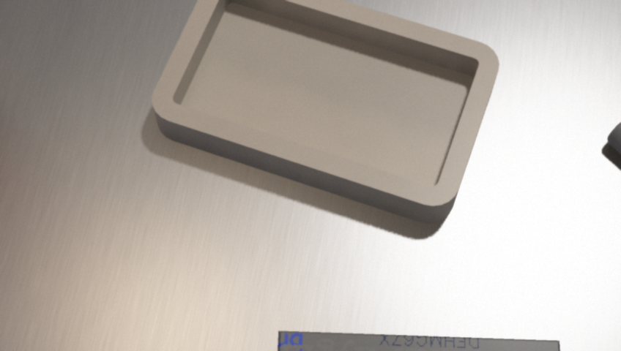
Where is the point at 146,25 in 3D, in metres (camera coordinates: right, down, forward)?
(-0.060, -0.055, 0.406)

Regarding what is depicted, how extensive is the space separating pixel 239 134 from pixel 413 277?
0.075 metres

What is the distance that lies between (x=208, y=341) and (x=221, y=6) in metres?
0.122

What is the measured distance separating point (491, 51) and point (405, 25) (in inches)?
1.23

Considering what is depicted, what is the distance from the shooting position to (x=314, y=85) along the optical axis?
1.286 ft

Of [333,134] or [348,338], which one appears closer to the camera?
[348,338]

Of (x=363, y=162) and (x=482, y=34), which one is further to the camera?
(x=482, y=34)

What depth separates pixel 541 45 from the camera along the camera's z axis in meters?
0.403

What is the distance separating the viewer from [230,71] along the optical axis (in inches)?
15.53

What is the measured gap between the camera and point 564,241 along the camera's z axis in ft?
1.215

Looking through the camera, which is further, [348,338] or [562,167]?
[562,167]

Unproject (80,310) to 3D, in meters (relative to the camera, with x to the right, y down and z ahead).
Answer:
(-0.075, 0.044, 0.360)

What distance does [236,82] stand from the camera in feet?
1.288

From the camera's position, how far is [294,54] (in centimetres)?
39.8

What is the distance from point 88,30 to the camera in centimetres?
40.5

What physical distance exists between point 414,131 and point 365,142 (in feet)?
0.058

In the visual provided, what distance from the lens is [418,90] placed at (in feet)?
1.284
